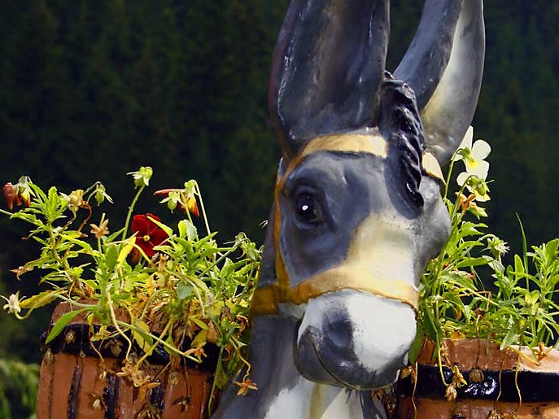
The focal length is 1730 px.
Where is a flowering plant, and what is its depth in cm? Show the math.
Position in the image: (496, 281)
Endpoints: (451, 161), (545, 349)
Size in the image = sqrt((545 - 451)**2 + (349 - 161)**2) = 210 px
Actual size ~ 17.1 cm
Depth = focal length * actual size / size in the image = 1730 * 17.1 / 210 = 140.9 cm
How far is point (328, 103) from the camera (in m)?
1.29
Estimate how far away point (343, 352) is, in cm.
122.6
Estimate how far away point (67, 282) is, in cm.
140.1
